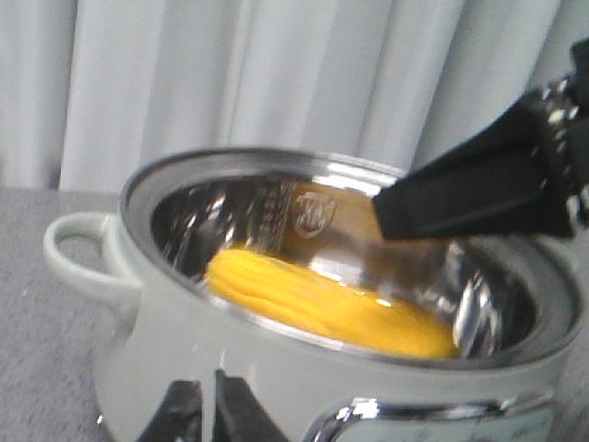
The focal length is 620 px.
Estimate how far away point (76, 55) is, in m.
0.599
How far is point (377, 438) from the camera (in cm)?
24.4
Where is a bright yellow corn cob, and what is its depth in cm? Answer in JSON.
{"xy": [272, 287], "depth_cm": 37.2}
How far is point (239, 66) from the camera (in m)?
0.652
